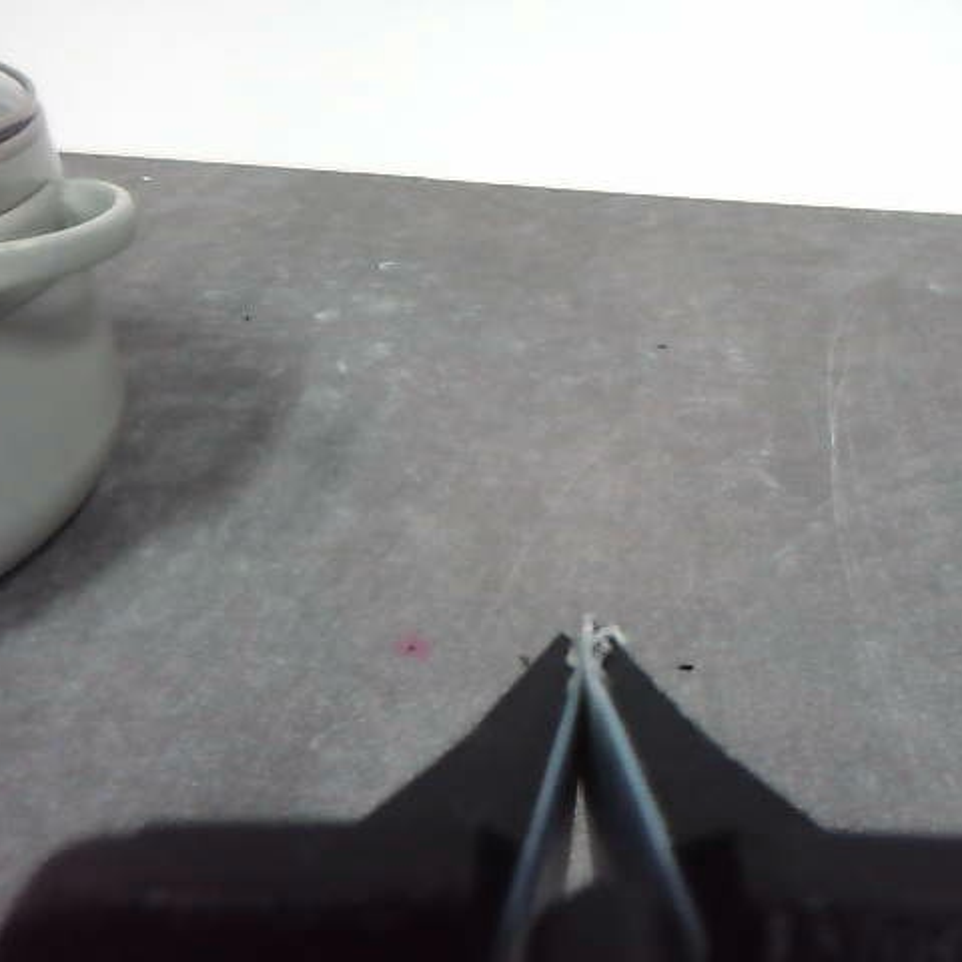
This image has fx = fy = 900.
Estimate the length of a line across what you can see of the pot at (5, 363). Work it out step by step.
Actual size ≈ 14.7 cm
Edges: (36, 97), (36, 550)
Size in pixels = 550 - 97 = 453 px
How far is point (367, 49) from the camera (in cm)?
67.0
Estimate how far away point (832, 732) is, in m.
0.276
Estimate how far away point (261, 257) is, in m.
0.562
